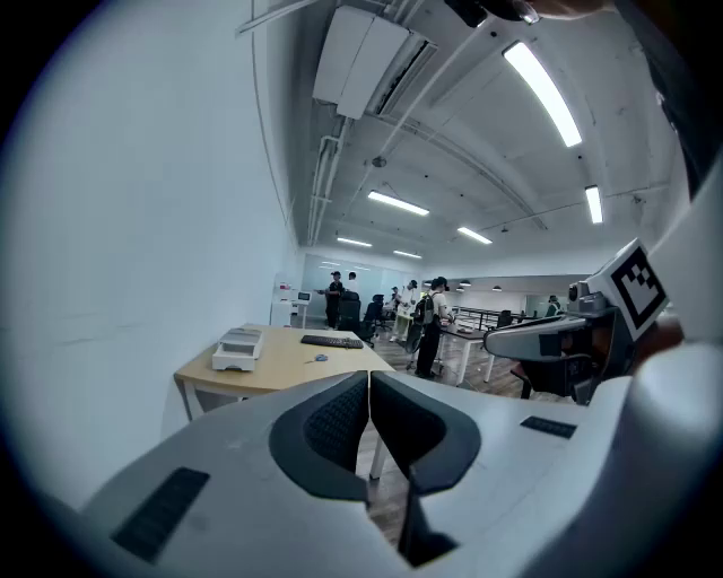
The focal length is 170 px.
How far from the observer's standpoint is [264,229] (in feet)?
5.012

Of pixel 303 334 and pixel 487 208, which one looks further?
pixel 487 208

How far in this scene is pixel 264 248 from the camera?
1669mm

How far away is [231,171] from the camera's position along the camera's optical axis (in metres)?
0.650

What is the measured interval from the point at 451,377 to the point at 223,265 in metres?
3.042

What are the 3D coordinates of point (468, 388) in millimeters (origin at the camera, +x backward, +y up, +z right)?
(-1930, -1377, 1430)

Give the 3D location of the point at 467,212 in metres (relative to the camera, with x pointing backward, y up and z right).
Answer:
(-3.843, 1.990, 2.691)

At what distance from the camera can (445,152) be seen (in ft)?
6.537

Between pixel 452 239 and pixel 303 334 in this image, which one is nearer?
pixel 303 334

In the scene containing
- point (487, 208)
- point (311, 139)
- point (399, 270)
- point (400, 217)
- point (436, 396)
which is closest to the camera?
point (436, 396)

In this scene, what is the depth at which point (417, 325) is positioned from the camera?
91.16 inches

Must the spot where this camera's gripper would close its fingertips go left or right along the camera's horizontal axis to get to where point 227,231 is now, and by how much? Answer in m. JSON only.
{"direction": "left", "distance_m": 0.793}

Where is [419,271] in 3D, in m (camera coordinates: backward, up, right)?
(-5.768, 0.606, 1.944)

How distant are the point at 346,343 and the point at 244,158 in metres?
1.364

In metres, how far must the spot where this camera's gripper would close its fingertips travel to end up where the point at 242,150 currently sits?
1.216

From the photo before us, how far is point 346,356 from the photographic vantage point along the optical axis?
3.246ft

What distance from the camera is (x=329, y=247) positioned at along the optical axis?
541.4 cm

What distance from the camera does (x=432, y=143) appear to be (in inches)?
74.84

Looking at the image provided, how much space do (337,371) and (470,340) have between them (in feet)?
6.090

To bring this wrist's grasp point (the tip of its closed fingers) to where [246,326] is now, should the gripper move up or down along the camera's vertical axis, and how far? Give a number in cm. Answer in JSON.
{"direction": "down", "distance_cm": 26.0}

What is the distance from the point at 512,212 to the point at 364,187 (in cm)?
366.1

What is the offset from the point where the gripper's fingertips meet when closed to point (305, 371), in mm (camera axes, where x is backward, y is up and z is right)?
(-607, -330, -276)

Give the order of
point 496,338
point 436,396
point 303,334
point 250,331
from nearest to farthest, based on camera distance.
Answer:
1. point 436,396
2. point 496,338
3. point 250,331
4. point 303,334

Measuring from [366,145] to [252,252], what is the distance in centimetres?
254.1

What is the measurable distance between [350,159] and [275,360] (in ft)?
11.324

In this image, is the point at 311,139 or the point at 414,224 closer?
the point at 311,139

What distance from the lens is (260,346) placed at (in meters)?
0.819
